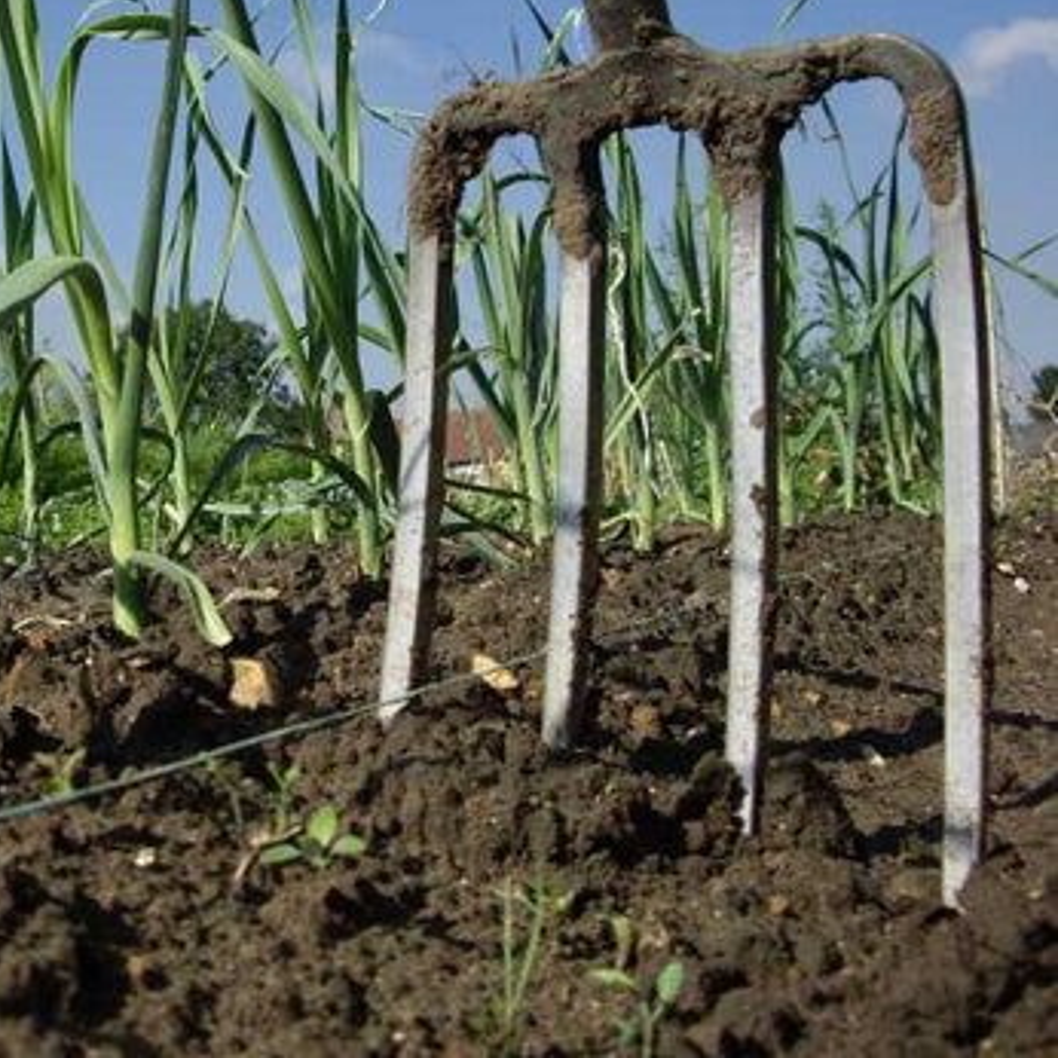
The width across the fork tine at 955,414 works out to 1.4 centimeters.
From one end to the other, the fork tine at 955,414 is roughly 28.4 centimeters.
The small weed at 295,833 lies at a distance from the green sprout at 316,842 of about 0.8 centimeters.
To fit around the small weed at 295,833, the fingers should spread 3.7 centimeters.
